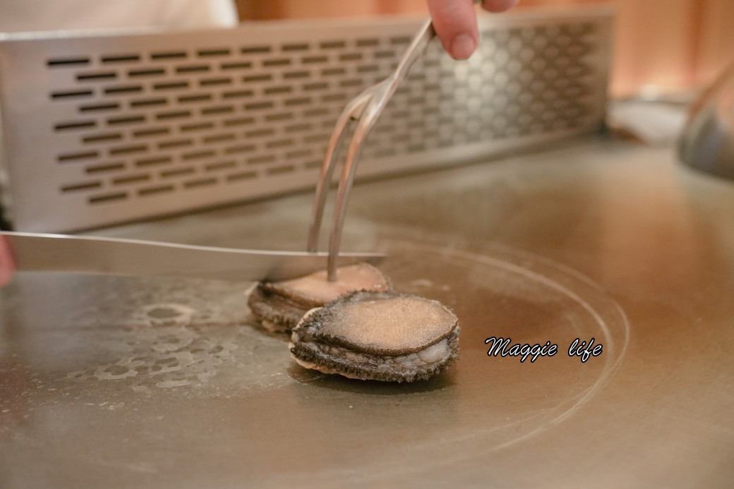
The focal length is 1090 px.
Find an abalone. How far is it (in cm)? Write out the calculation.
Position in the image: (378, 337)
Edges: (291, 339), (457, 337)
Apparent size = √((457 − 291)² + (339 − 337)²) = 166 px
True size ≈ 7.8 cm
Distance from the camera = focal length × true size ÷ apparent size = 1090 × 7.8 ÷ 166 = 51.2 cm
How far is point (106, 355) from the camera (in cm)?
53.8
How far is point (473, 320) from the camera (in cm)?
57.8
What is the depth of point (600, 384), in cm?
49.6
